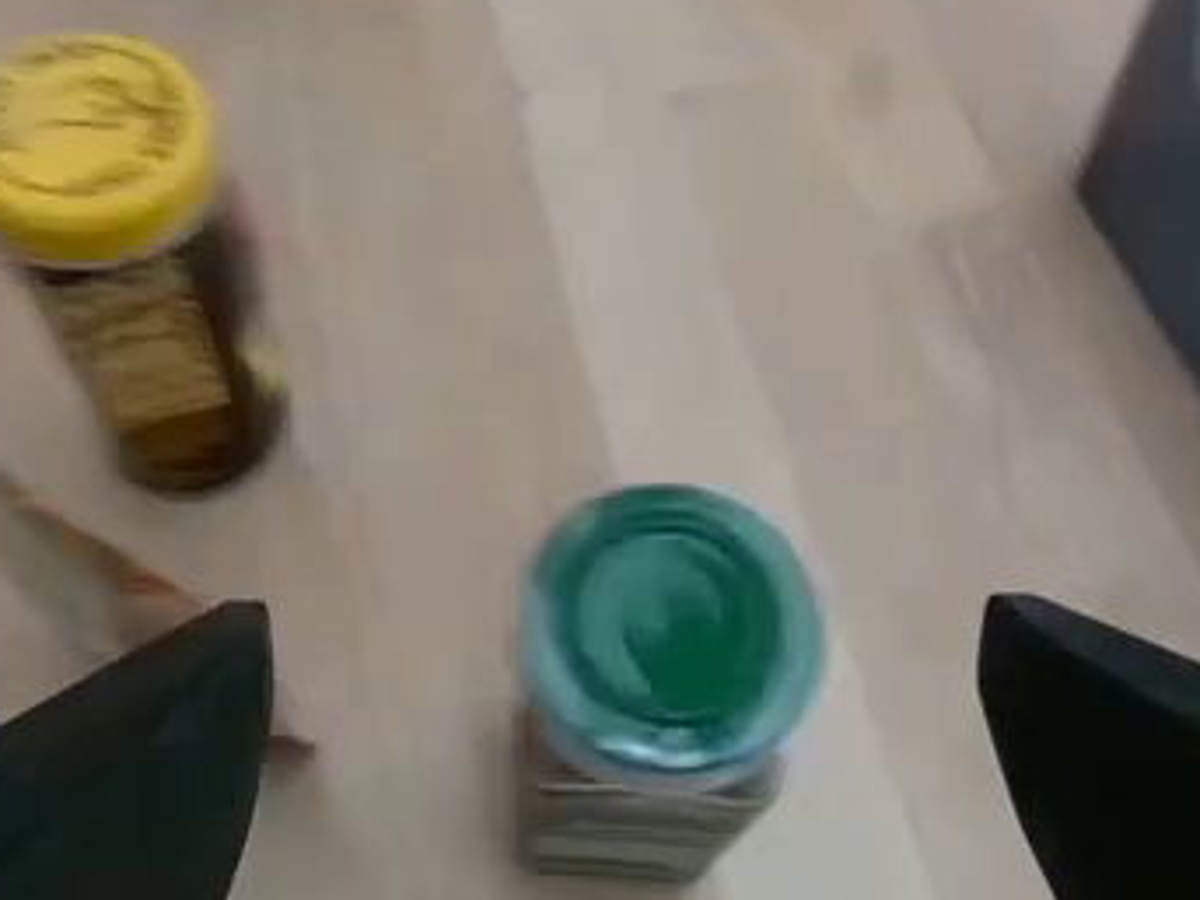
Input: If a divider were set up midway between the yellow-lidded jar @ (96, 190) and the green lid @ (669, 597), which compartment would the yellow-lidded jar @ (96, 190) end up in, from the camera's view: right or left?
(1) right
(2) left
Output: 2
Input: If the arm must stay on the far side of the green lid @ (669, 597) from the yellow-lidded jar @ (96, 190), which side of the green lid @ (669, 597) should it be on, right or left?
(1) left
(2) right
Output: 2
